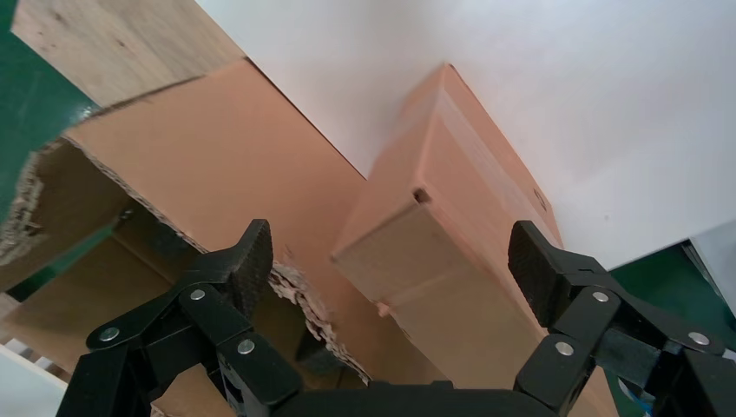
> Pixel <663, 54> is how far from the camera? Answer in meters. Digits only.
0.311
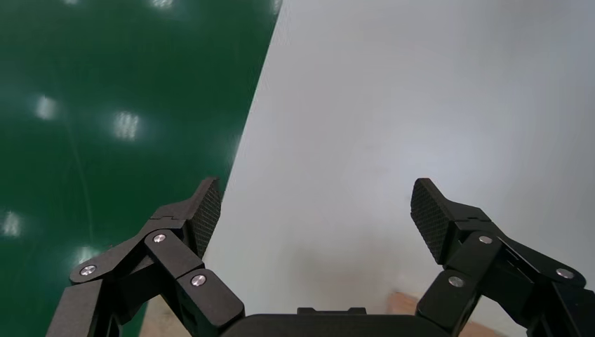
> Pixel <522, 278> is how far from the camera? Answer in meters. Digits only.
0.097
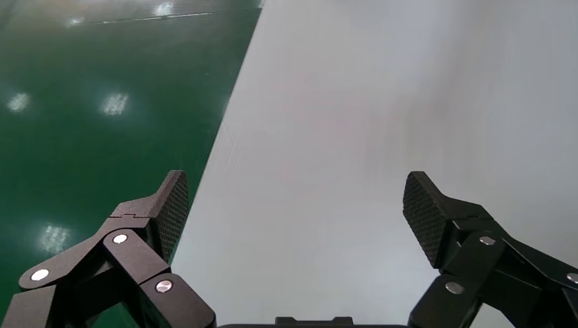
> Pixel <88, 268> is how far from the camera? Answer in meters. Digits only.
0.099
